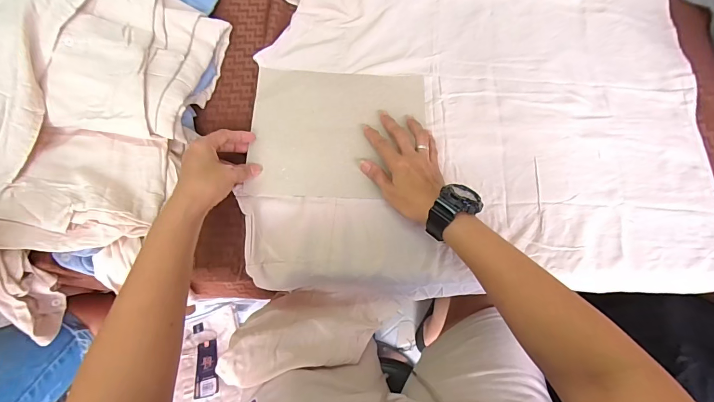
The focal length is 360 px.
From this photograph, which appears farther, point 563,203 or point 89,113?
point 563,203

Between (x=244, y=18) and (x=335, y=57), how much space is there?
0.174 meters

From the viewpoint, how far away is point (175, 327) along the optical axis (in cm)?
34.8

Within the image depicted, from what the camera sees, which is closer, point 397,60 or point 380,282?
point 380,282

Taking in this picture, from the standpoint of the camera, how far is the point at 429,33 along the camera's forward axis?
0.587 metres

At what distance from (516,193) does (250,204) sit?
1.187 ft

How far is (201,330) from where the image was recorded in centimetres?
86.6

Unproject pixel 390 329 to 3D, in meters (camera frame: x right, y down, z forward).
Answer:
(0.096, 0.368, 1.032)

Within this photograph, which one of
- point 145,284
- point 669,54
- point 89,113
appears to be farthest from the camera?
point 669,54

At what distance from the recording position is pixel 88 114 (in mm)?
450

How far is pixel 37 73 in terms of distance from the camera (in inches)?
17.75

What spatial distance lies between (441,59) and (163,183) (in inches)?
17.57

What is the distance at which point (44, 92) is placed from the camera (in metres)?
0.451

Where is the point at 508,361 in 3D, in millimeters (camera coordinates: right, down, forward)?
(210, 224, 503)

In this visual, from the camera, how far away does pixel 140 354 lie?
310 millimetres

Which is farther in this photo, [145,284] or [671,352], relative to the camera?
[671,352]

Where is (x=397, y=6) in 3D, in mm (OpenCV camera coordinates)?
(67, -319, 592)

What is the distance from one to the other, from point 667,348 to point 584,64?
42.1 centimetres

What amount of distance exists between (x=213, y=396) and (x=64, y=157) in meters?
0.578

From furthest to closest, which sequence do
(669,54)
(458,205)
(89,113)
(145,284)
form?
(669,54), (89,113), (458,205), (145,284)

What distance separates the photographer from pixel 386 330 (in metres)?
1.029

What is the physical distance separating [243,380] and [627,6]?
0.813 m

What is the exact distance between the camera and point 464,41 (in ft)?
1.915
